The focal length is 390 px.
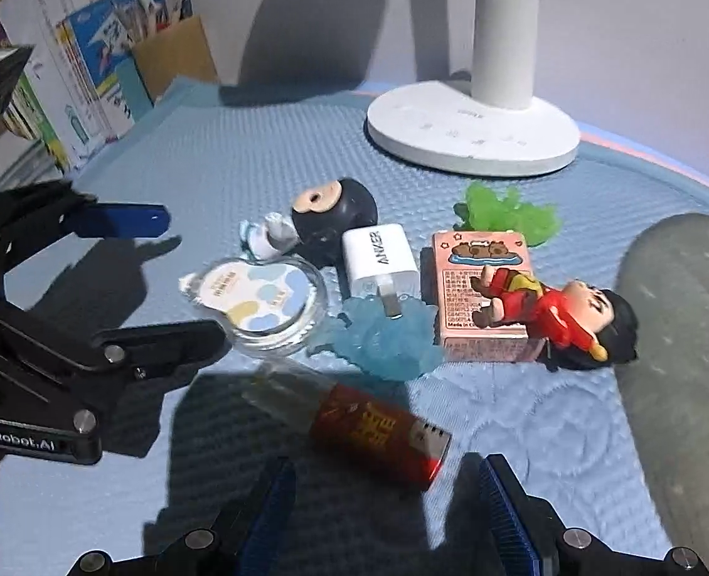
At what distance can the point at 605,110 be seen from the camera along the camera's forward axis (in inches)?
10.51

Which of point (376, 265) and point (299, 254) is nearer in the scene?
point (376, 265)

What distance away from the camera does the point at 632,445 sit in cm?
10.6

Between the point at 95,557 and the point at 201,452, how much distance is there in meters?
0.076

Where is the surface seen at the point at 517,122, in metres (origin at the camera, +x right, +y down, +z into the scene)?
(0.110, -0.122, 0.239)

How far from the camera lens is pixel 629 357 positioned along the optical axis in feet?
0.385

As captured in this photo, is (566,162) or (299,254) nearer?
(299,254)

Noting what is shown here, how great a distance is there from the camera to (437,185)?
21.6 centimetres

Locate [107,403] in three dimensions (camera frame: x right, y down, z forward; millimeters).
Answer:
(-75, 30, 95)

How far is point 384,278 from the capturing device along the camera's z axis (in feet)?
0.465

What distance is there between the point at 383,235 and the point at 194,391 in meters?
0.101

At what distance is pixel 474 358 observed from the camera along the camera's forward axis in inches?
5.40

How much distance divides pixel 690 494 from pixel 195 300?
8.88 inches

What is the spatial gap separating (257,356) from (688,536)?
0.614 feet

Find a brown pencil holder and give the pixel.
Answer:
(172, 57)

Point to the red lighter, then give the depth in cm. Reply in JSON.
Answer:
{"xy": [379, 427], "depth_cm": 11.8}

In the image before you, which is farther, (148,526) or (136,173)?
(136,173)

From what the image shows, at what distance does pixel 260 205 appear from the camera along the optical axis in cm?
22.8

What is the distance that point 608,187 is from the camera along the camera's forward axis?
0.674ft

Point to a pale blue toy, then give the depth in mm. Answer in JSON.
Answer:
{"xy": [386, 339], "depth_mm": 132}
